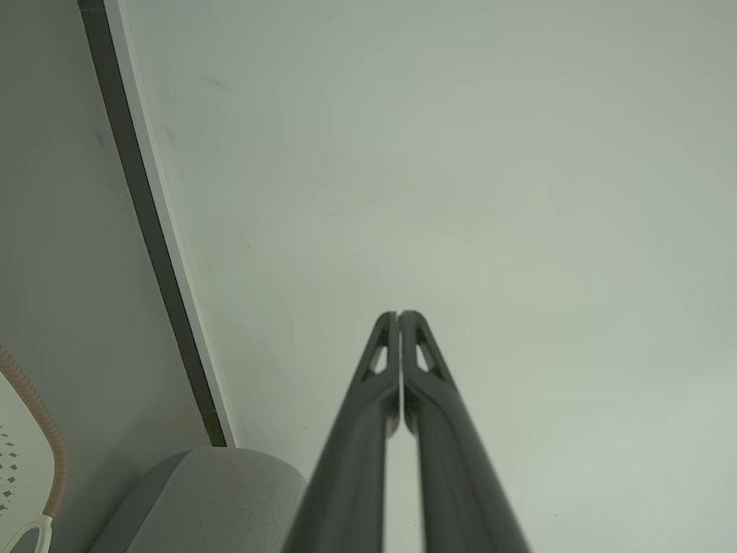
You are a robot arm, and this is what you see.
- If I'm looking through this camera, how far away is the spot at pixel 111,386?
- about 64.3 cm
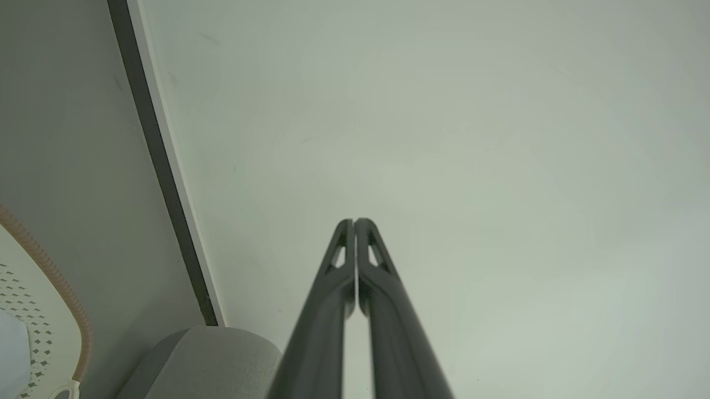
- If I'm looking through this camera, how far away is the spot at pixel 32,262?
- about 29.4 cm
